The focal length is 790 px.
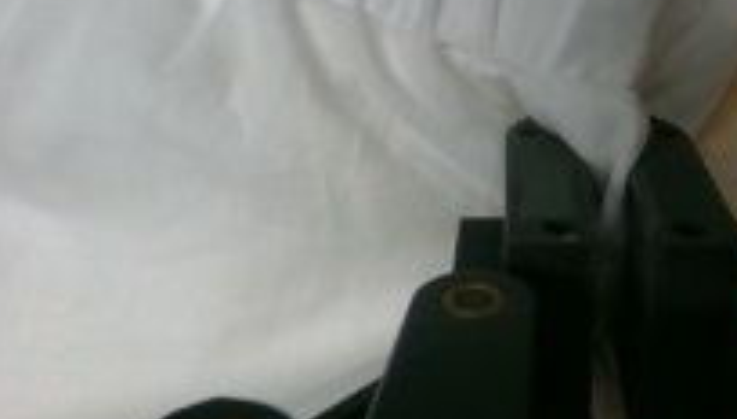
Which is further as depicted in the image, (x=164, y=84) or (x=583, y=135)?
(x=164, y=84)

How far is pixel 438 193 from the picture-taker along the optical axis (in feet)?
0.336

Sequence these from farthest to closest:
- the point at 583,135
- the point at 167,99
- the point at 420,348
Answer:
1. the point at 167,99
2. the point at 583,135
3. the point at 420,348

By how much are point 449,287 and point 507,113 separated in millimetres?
36

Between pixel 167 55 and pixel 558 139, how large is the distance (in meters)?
0.072

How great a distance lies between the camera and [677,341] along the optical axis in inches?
2.86

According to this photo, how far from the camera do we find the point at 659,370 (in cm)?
7.4

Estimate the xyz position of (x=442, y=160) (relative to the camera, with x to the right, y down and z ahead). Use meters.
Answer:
(0.010, -0.006, 0.104)

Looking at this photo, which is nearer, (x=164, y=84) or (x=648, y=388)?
(x=648, y=388)

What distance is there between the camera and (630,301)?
0.079 m

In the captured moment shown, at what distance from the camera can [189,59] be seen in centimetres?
13.3

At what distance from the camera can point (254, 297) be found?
10.9 centimetres

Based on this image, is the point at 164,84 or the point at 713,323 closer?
the point at 713,323

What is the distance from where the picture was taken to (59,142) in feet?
0.460

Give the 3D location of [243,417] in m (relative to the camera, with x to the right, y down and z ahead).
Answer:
(-0.009, 0.016, 0.065)

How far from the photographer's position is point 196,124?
0.127 meters

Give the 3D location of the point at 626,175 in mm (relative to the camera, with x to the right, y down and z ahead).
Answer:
(30, -4, 87)

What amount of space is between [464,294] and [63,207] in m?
0.084

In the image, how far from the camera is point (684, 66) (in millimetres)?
94

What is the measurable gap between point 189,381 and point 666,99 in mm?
71

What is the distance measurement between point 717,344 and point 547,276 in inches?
0.69

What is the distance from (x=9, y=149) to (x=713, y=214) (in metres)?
0.118

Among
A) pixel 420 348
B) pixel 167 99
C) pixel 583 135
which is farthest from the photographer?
pixel 167 99
